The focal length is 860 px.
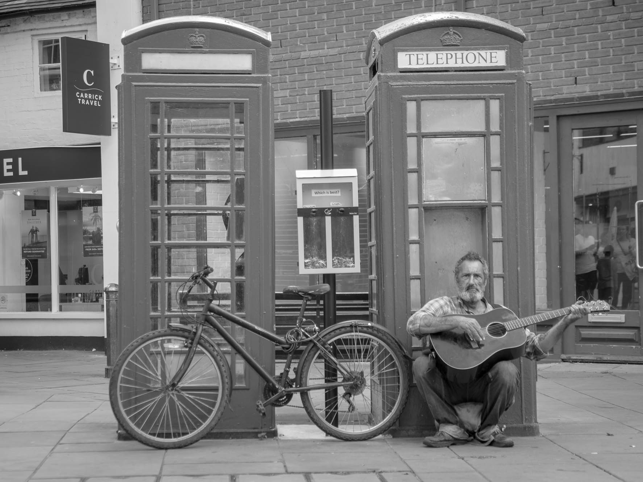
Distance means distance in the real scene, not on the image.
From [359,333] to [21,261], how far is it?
8.82m

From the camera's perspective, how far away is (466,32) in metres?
5.93

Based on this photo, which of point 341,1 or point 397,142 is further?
point 341,1

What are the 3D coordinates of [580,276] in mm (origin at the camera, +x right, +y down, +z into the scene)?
(3045, 413, 10075)

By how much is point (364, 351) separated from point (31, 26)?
906cm

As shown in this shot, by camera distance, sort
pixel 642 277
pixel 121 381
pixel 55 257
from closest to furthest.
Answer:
pixel 121 381 < pixel 642 277 < pixel 55 257

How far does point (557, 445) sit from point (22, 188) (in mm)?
9691

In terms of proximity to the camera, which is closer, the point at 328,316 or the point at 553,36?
the point at 328,316

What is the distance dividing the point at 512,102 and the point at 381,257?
1.40m

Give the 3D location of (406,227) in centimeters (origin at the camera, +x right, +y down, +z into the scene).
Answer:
(58, -9, 594)

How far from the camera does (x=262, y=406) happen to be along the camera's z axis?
5675 mm

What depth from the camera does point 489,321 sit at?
554 cm

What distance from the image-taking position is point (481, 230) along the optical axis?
6.07 metres

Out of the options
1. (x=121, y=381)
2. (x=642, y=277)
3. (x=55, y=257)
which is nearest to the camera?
(x=121, y=381)

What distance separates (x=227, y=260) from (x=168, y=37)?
1.57 meters

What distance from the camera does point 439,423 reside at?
566cm

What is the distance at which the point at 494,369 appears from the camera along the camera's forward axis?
18.0 ft

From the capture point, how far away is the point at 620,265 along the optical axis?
32.5ft

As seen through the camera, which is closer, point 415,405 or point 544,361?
point 415,405

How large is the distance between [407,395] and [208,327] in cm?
140

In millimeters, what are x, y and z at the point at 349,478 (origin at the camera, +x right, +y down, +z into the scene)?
(155, 1299, 4713)

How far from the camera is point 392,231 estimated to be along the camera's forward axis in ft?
19.4

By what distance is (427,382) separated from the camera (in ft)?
18.5
